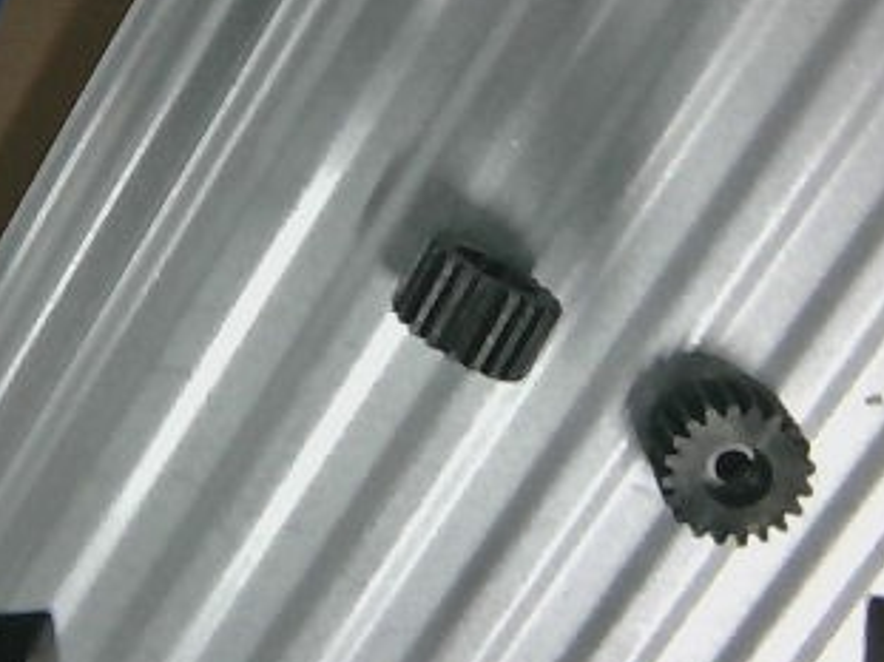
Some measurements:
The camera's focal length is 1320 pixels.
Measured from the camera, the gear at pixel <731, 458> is 18.9 centimetres away.
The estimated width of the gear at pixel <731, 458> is 2.0 centimetres.
